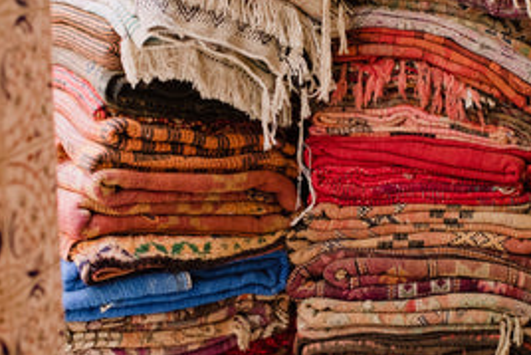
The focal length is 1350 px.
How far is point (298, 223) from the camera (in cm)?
308.5
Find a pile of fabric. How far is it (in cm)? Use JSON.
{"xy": [450, 139], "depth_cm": 302.1}
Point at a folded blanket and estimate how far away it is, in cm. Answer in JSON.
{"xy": [438, 268], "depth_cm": 298.5}
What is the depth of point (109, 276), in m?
2.787
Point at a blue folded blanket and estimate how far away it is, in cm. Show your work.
Pixel: (171, 288)
Endpoints: (64, 302), (288, 272)
Size in pixels = sqrt((288 - 64)^2 + (302 - 272)^2) = 226 px
Actual size ≈ 48.0 cm
Depth = focal length * actual size / size in pixels = 1350 * 48.0 / 226 = 286.7 cm
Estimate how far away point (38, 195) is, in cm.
175.8
